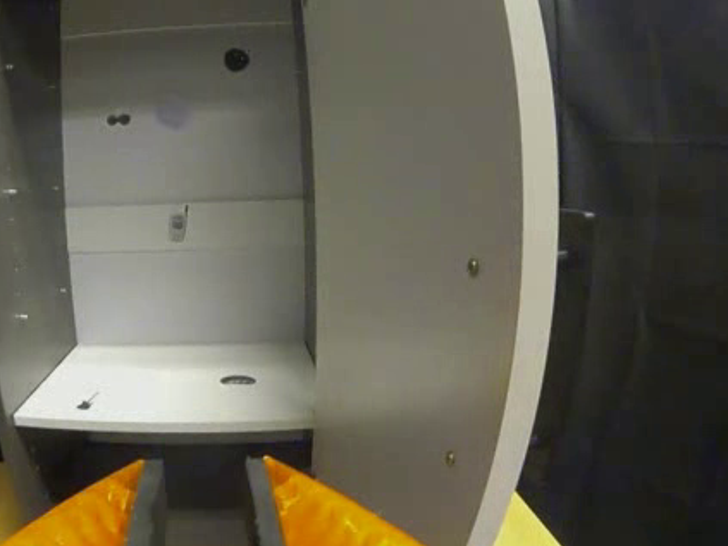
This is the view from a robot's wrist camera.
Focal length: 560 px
Of the back panel seen at (178,135) and the shoe cabinet seen at (4,152), nearest the camera position is the shoe cabinet.
The surface at (11,390) is at a depth of 0.475 m.
Between the back panel seen at (178,135) and the surface at (644,319), the distance is 0.873 m.
The vector from the shoe cabinet seen at (4,152) to the surface at (689,248) has a length of 1.009 m.
The photo places the surface at (689,248) at a depth of 0.853 m.
